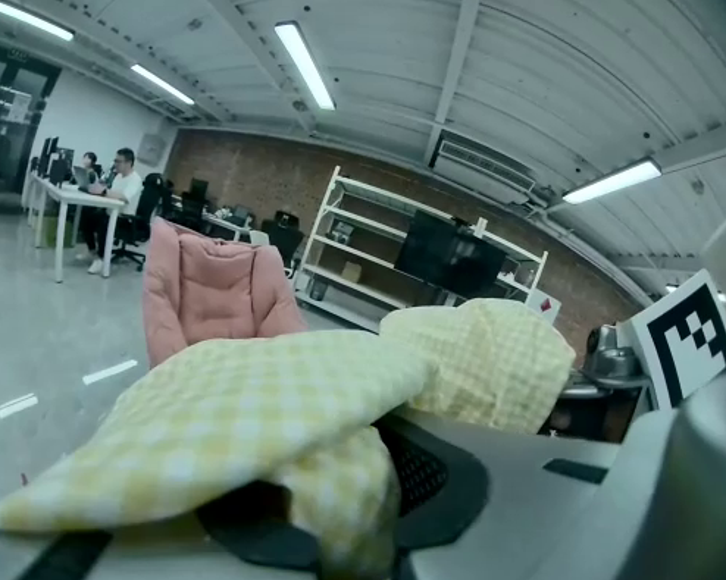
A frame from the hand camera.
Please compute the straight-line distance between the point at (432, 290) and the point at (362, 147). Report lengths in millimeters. About 2485 millimeters apart.
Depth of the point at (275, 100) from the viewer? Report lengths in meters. Its depth is about 2.722 meters.
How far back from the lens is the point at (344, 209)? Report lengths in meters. Somewhere near 3.404 meters.
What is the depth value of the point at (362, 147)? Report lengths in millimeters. It's about 3202 millimeters away.
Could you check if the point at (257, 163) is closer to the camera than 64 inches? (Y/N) N
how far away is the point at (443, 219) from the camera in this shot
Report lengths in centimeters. The depth is 244.2 centimeters.
